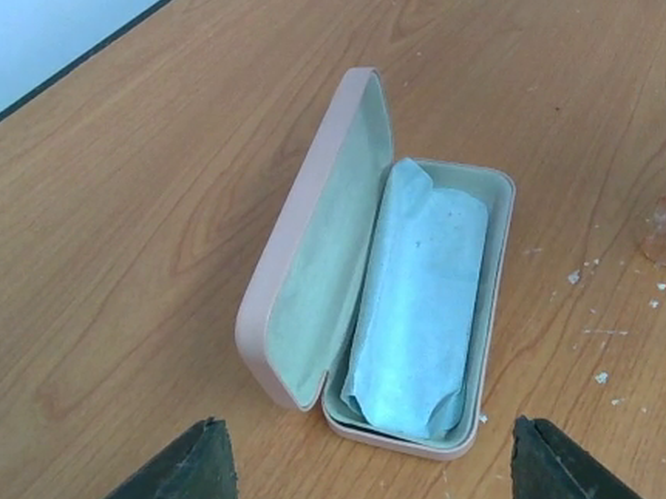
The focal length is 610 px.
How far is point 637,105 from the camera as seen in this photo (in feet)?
1.246

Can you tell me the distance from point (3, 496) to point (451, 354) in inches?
8.24

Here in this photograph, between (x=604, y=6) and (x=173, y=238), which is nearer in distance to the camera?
(x=173, y=238)

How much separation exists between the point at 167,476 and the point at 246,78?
15.38 inches

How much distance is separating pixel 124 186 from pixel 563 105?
28.5 cm

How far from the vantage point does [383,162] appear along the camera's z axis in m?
0.329

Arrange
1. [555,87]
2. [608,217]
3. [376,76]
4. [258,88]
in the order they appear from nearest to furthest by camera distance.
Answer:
[376,76], [608,217], [555,87], [258,88]

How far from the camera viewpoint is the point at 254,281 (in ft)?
0.747

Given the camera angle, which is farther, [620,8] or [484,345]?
[620,8]

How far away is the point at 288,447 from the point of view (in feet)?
0.892

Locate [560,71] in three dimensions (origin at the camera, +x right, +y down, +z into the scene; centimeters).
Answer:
(15.7, -12.2, 40.6)

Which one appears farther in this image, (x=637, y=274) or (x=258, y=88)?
(x=258, y=88)

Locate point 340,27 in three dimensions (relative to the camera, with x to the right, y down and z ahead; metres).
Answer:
(0.006, -0.171, 0.460)

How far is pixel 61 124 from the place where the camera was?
42.0 cm

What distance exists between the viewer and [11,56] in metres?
0.454

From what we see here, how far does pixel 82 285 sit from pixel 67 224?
0.048 metres

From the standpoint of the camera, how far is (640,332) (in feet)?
0.941

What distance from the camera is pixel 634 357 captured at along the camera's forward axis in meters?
0.280

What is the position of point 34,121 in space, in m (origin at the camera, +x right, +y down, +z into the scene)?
(-0.206, -0.089, 0.424)

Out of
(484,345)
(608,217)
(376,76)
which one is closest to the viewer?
(484,345)

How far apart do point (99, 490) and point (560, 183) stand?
0.286 meters

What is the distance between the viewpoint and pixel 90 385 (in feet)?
0.985

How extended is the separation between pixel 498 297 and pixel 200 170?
0.197 meters
